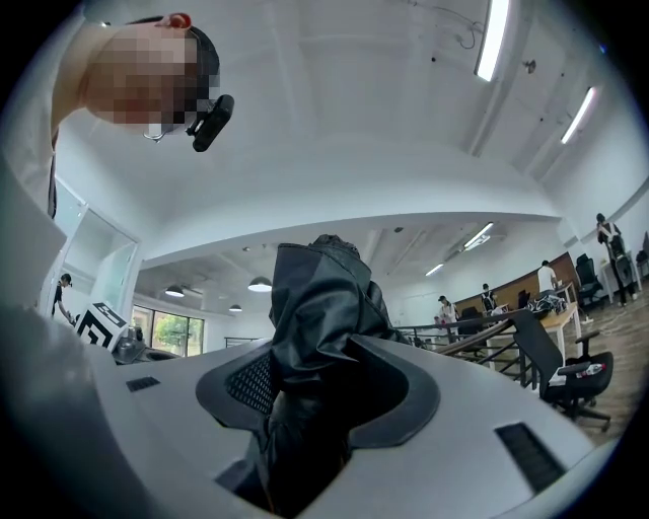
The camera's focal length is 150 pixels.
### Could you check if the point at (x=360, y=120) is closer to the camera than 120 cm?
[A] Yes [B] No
B

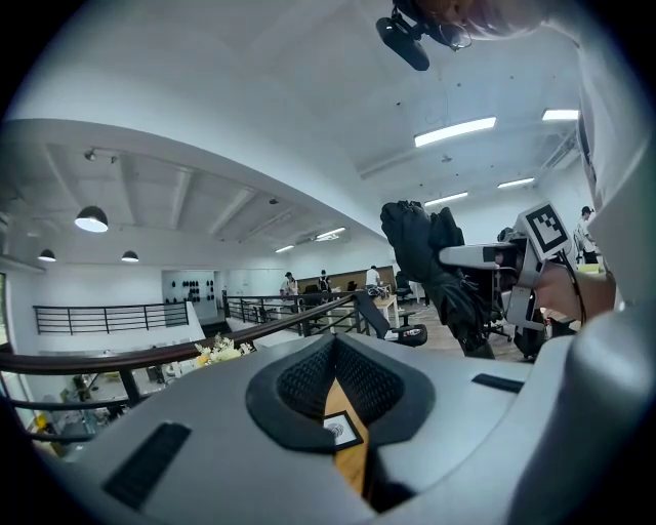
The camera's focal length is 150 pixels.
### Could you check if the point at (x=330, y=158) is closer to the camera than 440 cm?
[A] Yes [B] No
A

